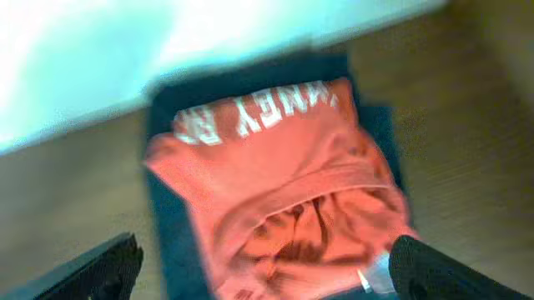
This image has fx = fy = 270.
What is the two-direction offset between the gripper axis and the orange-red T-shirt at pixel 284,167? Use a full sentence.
In the gripper's own frame, pointing the fingers straight at the orange-red T-shirt at pixel 284,167 calls for a shift of 1.8 cm right and 5.4 cm down.
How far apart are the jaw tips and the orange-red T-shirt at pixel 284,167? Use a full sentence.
Distance from the claw tips to the orange-red T-shirt at pixel 284,167 is estimated at 16.9 cm.
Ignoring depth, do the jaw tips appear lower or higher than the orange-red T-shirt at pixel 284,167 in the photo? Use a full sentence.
In the photo, the jaw tips appear lower than the orange-red T-shirt at pixel 284,167.
